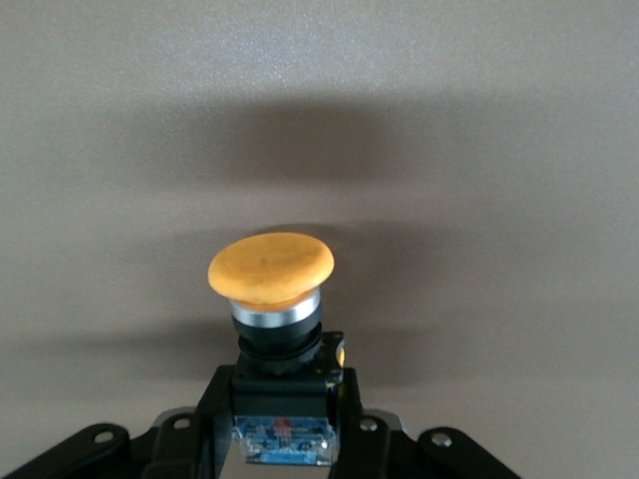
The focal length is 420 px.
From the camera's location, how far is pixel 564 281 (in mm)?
169

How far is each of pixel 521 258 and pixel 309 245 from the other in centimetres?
8.8

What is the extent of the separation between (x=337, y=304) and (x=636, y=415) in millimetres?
147

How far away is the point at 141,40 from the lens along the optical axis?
143 millimetres

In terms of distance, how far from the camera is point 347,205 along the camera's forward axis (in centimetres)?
16.0

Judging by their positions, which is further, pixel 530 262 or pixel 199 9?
pixel 530 262

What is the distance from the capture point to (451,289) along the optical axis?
17.0 cm

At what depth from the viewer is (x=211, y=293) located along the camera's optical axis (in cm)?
17.1

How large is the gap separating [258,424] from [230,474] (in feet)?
0.252

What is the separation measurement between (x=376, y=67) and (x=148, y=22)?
79mm

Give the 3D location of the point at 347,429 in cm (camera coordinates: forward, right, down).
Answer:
(11.5, 0.8, 5.3)

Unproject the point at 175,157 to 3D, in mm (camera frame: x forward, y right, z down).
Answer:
(154, -53, -30)

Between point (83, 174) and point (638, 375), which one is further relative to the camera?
point (638, 375)

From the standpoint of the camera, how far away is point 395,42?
143 mm

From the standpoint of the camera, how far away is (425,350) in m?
0.178

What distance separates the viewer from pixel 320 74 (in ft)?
0.478

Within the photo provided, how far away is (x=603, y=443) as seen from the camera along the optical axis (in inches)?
7.60

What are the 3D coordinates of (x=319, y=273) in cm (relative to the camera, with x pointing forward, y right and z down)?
(13.0, 0.0, 1.0)

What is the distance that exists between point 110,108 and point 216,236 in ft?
0.195

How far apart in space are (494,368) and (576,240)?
63mm
